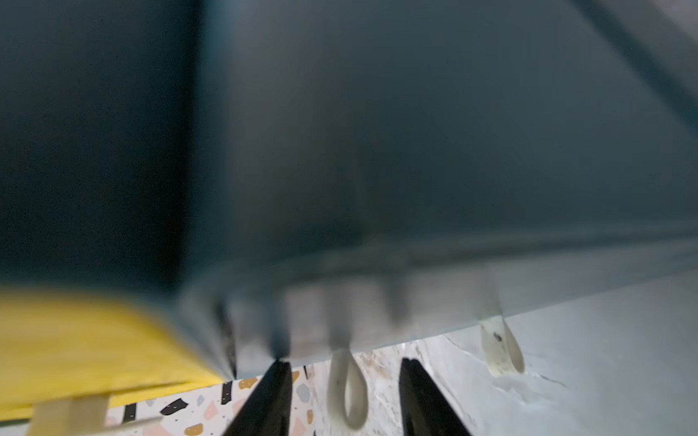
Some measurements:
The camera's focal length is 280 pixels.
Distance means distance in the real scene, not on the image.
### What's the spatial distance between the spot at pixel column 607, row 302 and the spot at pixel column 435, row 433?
10.9cm

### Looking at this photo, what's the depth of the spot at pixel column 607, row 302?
12.1cm

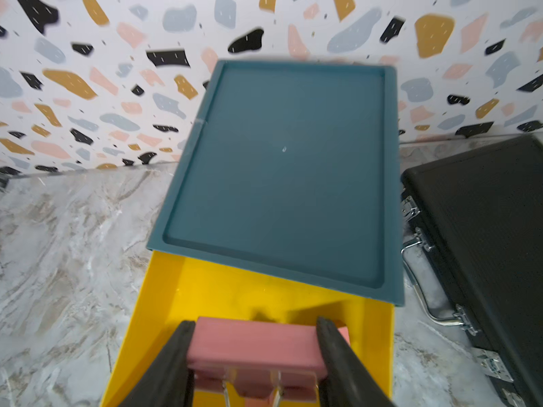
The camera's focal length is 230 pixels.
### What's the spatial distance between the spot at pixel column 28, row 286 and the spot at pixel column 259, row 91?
52.6cm

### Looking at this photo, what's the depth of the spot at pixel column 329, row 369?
7.6cm

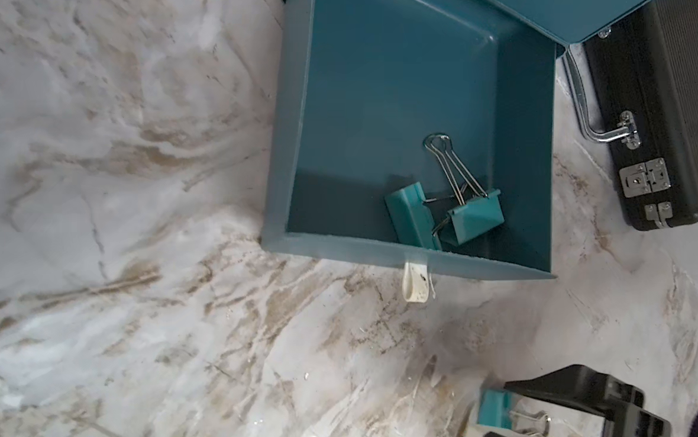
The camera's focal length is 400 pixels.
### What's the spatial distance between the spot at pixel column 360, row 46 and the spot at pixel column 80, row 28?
16.2cm

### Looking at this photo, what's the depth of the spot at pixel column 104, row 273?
20.9cm

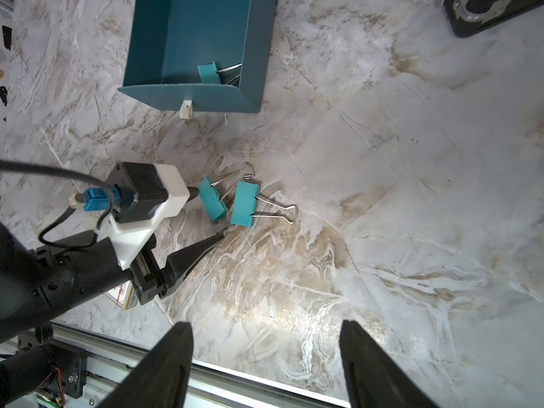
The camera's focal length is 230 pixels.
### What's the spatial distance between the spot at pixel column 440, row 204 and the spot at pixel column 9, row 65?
99.0cm

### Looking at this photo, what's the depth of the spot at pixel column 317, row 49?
27.2cm

